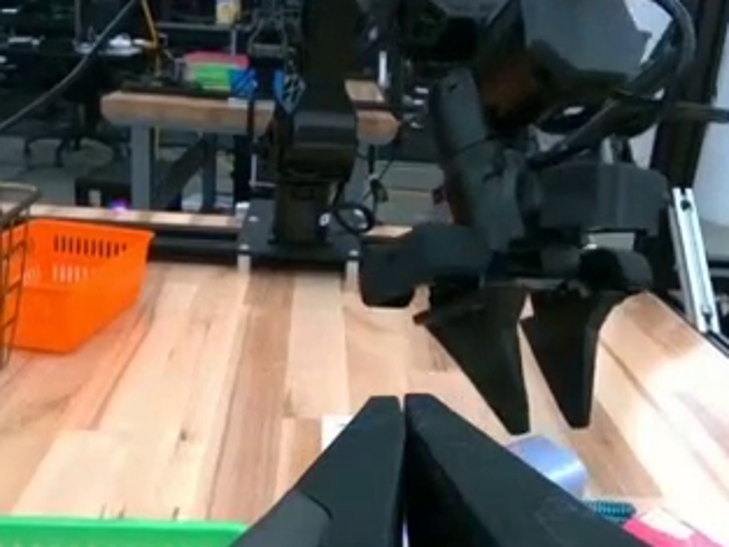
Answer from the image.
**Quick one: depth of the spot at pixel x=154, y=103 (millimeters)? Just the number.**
2048

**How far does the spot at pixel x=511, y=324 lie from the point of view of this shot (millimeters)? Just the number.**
394

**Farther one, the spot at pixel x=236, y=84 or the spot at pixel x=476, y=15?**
spot at pixel x=236, y=84

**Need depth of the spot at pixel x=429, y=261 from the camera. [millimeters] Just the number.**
375

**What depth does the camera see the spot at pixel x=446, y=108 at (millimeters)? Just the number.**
445

